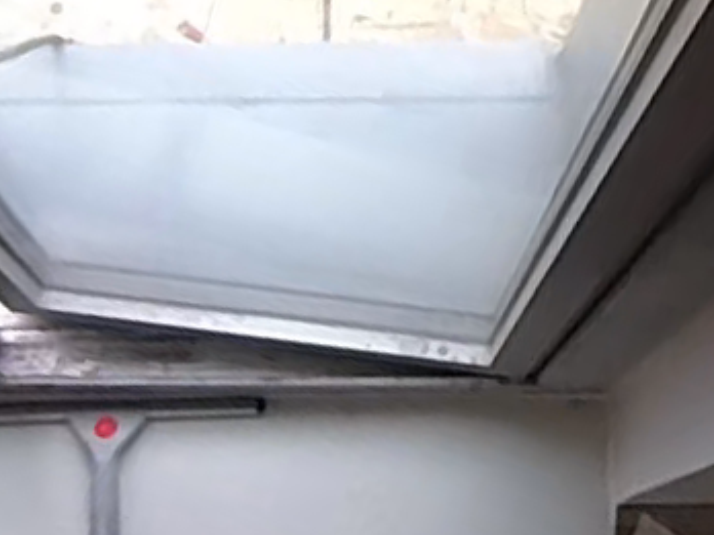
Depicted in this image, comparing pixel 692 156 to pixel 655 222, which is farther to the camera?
pixel 655 222

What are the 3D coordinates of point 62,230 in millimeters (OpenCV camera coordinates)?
(-356, -45, 1479)

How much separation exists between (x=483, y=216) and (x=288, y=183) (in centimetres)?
24.9

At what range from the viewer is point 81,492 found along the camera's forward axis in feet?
4.655

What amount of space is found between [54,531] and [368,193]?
55.2cm

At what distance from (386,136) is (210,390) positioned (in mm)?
389

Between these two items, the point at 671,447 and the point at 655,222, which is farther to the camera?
the point at 671,447

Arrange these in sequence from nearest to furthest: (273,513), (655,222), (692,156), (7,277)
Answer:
(692,156), (655,222), (7,277), (273,513)

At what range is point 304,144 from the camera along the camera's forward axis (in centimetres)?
155.5

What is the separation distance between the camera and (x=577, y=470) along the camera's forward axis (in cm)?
150.8

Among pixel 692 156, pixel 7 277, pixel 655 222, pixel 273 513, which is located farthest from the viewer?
pixel 273 513

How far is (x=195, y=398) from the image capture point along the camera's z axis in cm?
142.3

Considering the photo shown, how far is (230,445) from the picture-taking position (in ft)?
4.817

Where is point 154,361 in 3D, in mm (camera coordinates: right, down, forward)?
(-231, 108, 1408)

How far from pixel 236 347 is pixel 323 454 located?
196 millimetres

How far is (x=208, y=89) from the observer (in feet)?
5.319

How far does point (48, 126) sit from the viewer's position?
1.482 m

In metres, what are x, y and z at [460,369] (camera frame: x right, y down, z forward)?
(0.114, 0.113, 1.369)

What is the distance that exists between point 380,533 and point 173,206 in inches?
18.83

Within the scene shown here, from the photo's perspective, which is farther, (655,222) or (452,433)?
(452,433)

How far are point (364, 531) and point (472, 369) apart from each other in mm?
276

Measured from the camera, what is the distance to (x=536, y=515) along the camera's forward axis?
4.971ft

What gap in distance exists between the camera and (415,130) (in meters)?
1.537
